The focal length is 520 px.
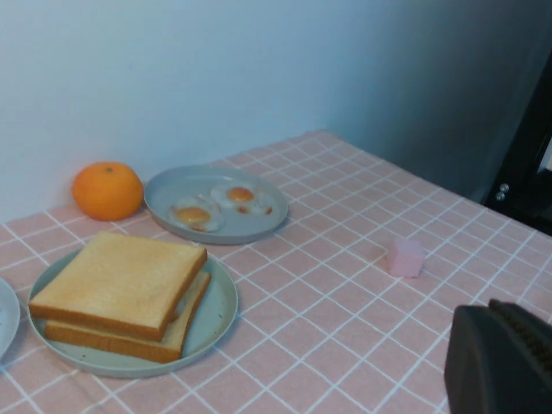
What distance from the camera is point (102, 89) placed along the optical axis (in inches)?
24.25

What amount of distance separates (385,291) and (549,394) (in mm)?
578

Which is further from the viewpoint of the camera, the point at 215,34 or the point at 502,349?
the point at 215,34

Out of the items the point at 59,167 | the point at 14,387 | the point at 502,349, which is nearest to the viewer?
the point at 502,349

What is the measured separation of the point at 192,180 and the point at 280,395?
1.266 ft

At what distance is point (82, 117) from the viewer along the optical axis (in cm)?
61.4

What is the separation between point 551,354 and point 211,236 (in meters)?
0.582

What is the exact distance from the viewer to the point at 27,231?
2.038 feet

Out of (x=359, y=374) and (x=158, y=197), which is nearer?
(x=359, y=374)

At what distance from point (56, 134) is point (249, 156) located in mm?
350

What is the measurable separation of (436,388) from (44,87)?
51.5 centimetres

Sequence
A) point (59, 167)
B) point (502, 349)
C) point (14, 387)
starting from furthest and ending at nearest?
point (59, 167), point (14, 387), point (502, 349)

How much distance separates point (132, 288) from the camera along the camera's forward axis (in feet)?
1.645

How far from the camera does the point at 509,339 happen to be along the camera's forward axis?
0.094 meters

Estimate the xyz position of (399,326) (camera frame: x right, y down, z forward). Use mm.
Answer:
(142, 137, 592)

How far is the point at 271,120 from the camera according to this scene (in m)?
0.879

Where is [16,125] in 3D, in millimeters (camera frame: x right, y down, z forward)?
(-275, -87, 561)

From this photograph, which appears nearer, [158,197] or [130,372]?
[130,372]

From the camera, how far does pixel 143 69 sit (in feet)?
2.115

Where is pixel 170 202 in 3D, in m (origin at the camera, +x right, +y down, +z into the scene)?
(-0.147, -0.006, 0.724)

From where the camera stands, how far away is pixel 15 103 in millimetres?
548

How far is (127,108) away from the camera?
25.77 inches

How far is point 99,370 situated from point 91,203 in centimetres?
24.5
